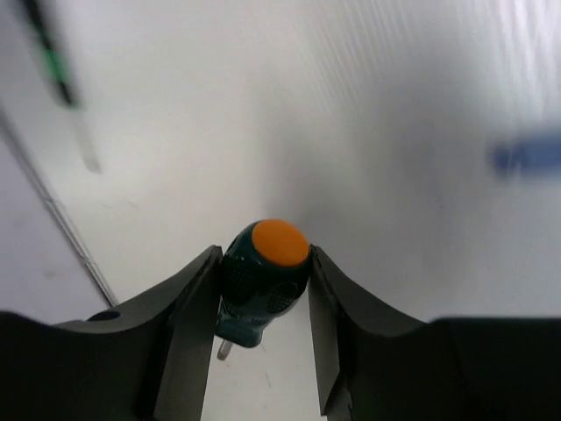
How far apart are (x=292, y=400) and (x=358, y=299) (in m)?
0.23

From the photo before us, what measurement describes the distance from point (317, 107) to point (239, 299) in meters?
0.10

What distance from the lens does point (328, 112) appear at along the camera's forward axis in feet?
0.55

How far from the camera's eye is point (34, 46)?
0.789 ft

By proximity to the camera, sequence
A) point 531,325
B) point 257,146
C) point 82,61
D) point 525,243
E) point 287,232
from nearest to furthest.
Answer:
1. point 531,325
2. point 287,232
3. point 525,243
4. point 257,146
5. point 82,61

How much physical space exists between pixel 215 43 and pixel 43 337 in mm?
175

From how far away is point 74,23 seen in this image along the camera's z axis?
0.708ft

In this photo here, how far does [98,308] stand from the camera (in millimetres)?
354

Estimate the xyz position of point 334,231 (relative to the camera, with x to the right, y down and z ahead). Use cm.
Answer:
(3.0, 0.9, 19.3)

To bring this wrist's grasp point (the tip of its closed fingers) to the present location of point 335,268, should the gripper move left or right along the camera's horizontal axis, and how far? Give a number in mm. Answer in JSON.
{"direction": "right", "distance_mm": 24}

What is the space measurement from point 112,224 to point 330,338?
0.850 feet

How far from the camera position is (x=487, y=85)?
0.442 ft

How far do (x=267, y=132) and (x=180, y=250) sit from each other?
0.12 metres

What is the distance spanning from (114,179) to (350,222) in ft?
0.60

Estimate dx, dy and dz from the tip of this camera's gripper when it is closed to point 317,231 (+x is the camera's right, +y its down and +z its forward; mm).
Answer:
(28, -7, 49)

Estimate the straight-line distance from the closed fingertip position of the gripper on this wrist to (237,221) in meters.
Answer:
0.08

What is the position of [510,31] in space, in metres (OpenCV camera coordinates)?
(0.085, -0.068, 0.125)

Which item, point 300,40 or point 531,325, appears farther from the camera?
point 300,40

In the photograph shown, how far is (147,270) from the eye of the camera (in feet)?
0.95

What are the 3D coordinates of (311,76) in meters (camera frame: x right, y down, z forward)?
(0.015, -0.067, 0.164)

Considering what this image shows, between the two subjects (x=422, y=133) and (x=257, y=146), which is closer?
(x=422, y=133)

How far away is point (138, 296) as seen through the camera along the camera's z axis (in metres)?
0.09

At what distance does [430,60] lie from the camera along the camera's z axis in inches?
5.50

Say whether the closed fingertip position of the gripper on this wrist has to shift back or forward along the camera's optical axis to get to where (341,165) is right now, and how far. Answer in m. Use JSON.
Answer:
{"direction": "forward", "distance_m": 0.026}

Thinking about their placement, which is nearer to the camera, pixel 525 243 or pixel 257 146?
pixel 525 243

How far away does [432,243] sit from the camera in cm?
17.1

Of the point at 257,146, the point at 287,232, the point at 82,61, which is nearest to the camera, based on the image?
the point at 287,232
